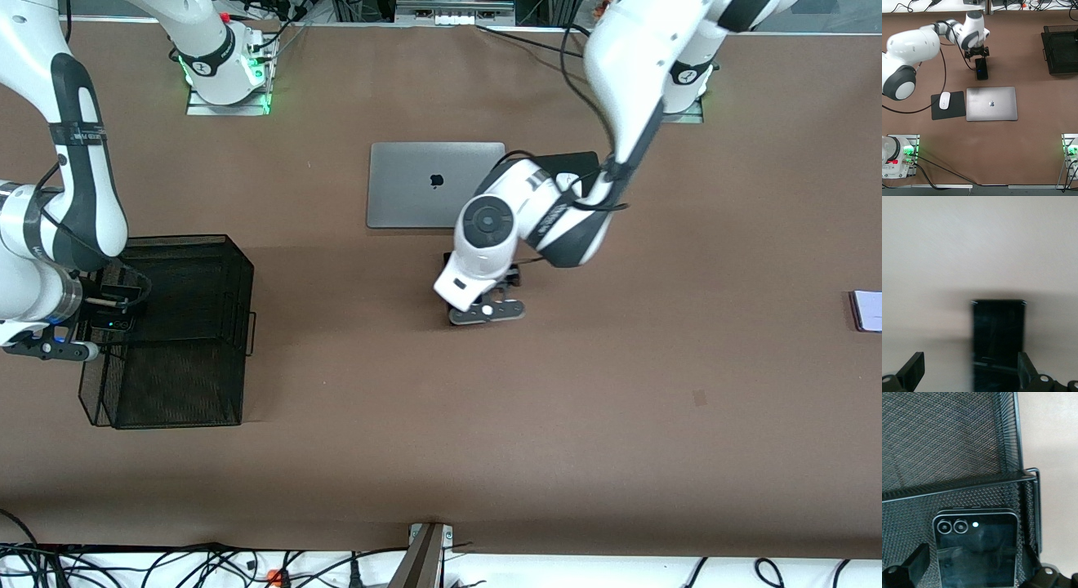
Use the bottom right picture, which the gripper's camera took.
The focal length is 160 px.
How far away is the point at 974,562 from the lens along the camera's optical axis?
0.459ft

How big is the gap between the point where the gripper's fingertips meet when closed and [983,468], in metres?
0.135

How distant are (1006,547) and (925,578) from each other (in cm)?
9.9

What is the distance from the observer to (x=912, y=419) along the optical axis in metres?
0.234

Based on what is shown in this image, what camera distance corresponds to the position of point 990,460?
256mm

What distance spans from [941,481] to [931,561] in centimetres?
13.4

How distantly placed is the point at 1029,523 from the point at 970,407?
0.186 m

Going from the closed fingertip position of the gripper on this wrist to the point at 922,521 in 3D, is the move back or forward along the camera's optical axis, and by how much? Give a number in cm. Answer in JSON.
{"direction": "forward", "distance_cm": 8.0}

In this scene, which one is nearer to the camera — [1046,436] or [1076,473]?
[1046,436]

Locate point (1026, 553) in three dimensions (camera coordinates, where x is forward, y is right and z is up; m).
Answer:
(0.131, 0.039, -0.054)

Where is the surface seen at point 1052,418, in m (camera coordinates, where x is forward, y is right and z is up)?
(0.241, 0.115, 0.113)

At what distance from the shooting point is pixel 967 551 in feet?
0.448

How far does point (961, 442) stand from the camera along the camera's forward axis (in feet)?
0.808

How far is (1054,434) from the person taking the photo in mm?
249

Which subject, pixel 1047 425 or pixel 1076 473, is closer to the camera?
pixel 1047 425

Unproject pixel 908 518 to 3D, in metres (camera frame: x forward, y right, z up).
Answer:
(0.242, -0.108, -0.042)

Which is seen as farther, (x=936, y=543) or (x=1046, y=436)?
(x=1046, y=436)

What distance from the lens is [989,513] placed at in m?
0.127

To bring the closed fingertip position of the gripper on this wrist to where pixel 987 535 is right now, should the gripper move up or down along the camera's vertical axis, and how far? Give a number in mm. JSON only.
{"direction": "up", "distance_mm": 22}

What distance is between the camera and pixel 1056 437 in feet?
0.821

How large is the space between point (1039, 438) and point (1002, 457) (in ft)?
0.223

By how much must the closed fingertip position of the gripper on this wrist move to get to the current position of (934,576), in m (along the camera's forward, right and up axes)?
(0.004, -0.046, -0.031)

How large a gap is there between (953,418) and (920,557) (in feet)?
0.634

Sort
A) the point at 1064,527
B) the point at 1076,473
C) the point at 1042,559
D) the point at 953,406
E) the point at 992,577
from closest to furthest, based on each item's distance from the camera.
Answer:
1. the point at 992,577
2. the point at 953,406
3. the point at 1076,473
4. the point at 1064,527
5. the point at 1042,559

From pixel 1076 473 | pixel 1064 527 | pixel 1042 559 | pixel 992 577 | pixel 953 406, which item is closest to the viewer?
pixel 992 577

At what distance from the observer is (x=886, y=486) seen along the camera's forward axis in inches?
10.36

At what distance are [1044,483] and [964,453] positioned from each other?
0.148m
